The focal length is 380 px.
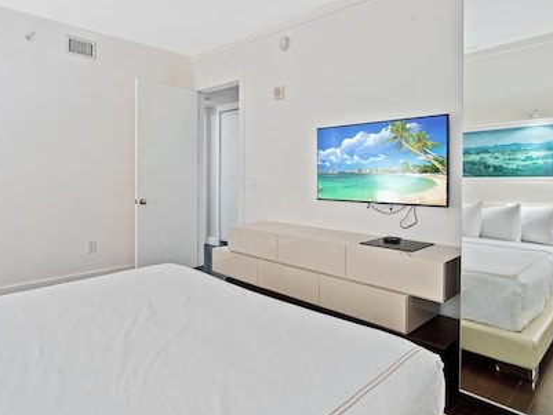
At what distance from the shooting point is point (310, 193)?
3.48m

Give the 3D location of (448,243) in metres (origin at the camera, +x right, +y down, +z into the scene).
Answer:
(1.16, 0.24, 2.69)

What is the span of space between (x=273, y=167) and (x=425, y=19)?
177cm

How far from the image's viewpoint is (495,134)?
2152mm

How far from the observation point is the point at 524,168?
2045 mm

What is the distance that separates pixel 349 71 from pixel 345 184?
0.92 meters

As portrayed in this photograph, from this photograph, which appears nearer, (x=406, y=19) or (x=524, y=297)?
(x=524, y=297)

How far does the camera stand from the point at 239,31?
3.73m

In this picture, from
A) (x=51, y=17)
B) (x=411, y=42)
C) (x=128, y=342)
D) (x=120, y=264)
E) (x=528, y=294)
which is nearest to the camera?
(x=128, y=342)

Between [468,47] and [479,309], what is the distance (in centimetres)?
149

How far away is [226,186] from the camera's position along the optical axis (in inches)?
211

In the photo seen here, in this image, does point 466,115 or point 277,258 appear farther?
point 277,258

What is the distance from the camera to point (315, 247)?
2872mm

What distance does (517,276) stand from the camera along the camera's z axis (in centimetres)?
213

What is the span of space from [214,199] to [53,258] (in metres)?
2.37

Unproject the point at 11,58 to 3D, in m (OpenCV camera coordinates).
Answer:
(-2.30, -1.29, 3.17)

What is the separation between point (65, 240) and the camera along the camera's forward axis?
11.7 feet

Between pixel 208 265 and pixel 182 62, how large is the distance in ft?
8.07

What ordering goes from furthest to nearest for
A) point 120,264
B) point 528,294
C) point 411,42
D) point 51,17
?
point 120,264 > point 51,17 > point 411,42 > point 528,294

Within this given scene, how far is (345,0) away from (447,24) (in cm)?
87

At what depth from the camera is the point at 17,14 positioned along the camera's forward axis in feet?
10.4

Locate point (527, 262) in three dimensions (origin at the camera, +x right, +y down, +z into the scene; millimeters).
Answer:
(1304, 284, 2095)

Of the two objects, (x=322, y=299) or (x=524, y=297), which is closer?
(x=524, y=297)
